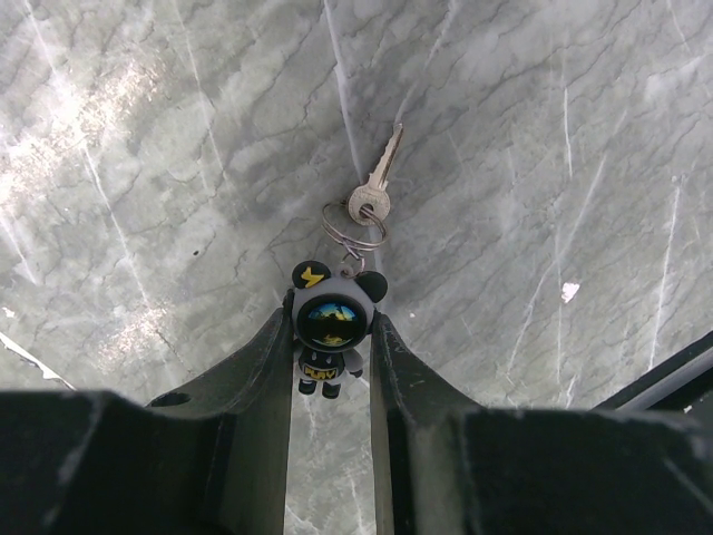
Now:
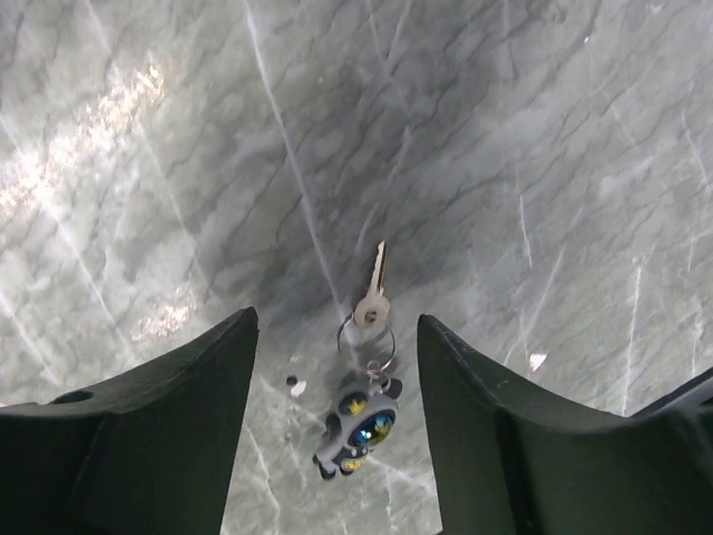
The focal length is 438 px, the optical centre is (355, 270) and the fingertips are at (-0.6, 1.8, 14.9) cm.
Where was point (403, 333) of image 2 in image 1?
[434, 246]
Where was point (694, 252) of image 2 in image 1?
out of view
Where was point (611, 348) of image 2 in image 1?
[644, 282]
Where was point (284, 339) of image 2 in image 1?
[304, 242]
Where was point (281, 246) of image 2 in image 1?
[308, 125]
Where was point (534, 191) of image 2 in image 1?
[579, 84]
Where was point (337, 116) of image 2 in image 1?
out of view
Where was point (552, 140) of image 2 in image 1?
[602, 26]
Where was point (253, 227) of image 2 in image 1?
[279, 98]
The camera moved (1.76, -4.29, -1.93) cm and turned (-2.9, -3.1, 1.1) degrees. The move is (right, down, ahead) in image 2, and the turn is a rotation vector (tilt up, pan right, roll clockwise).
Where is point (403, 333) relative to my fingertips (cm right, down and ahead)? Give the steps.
Match in image 1: (434, 246)
Lens distortion: small
Without the rotation = (434, 246) rotated by (2.9, 3.1, -1.1) degrees = (458, 222)
Shift in y = 222 - 333 = -111 px
Pixels from centre = 222 - 270 = -48 px
Depth = (focal length * move down - pixels from centre * move ahead) / shift = (438 * (-4.29) - (-48) * (-1.93)) / (-111) = (-1879.02 - 92.64) / (-111) = -1971.66 / (-111) = 17.8 cm
Right of the camera = (x - centre x) * depth / focal length = (403 - 355) * 17.8 / 438 = 2.0 cm
Down from the camera = (y - centre y) * depth / focal length = (333 - 270) * 17.8 / 438 = 2.6 cm
Offset = (right, down, depth) - fingertips = (2.0, 2.6, 17.8) - (-0.6, 1.8, 14.9) = (2.6, 0.8, 2.9) cm
Between the fingers? no
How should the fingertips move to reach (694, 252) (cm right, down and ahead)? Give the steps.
Match in image 1: out of view, so can't triangulate
Depth by eye: about 18.5 cm
Right of the camera: about 14.6 cm
Down from the camera: about -0.8 cm
Offset = (right, down, depth) - fingertips = (14.6, -0.8, 18.5) - (-0.6, 1.8, 14.9) = (15.2, -2.6, 3.6) cm
Between the fingers? no
